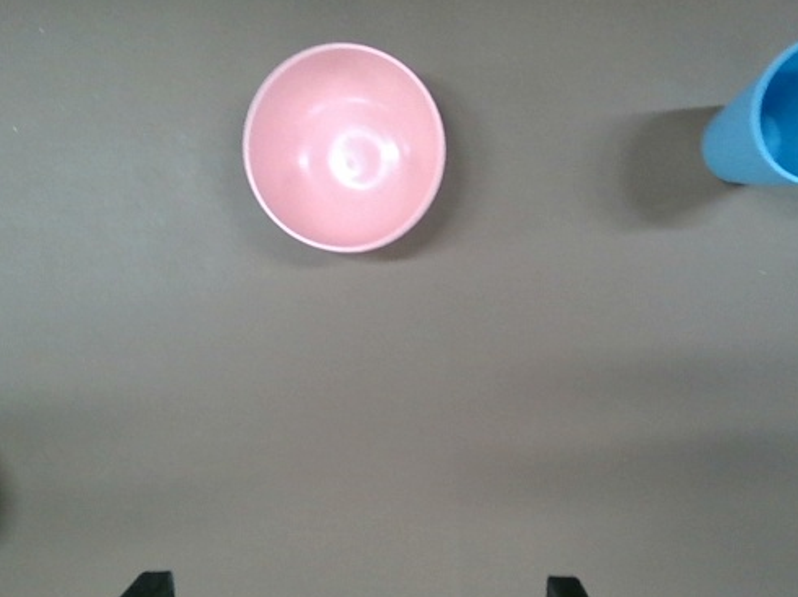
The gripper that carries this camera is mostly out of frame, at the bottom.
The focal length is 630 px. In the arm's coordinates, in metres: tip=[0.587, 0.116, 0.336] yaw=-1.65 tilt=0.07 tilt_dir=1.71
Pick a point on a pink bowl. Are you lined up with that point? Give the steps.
Pink bowl: at (344, 129)
Spot straight below the gripper: (418, 380)
Gap right in the picture ≈ -0.052 m
Gap up in the picture ≈ 0.188 m
Picture right, in the arm's axes = (cos(yaw), sin(yaw)) = (cos(-1.65), sin(-1.65)) = (-0.079, -0.997)
Picture up, in the arm's axes = (-sin(yaw), cos(yaw)) = (0.997, -0.079)
Move = gap right × picture right + gap up × picture up = -0.052 × (-0.079, -0.997) + 0.188 × (0.997, -0.079) = (0.192, 0.037) m
New position = tip + move = (0.587, 0.116) + (0.192, 0.037) = (0.779, 0.153) m
Length of the move = √(0.192² + 0.037²) = 0.196 m
Lined up (within 0.02 m)? 0.196 ≥ 0.02, so no
